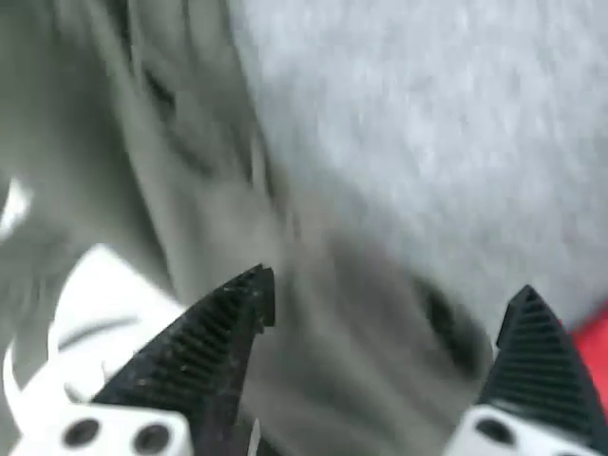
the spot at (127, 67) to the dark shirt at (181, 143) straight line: 3.2 cm
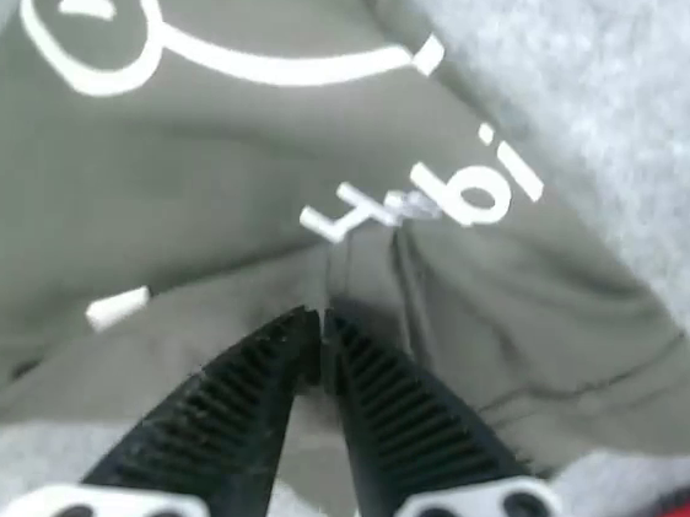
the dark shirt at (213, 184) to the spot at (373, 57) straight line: 4.6 cm
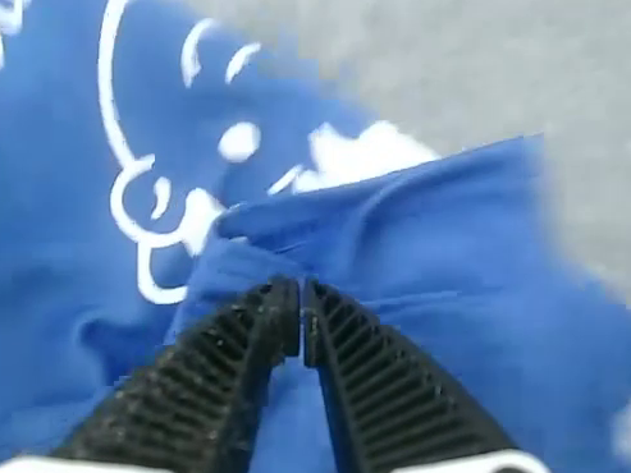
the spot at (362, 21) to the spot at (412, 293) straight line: 9.2 cm
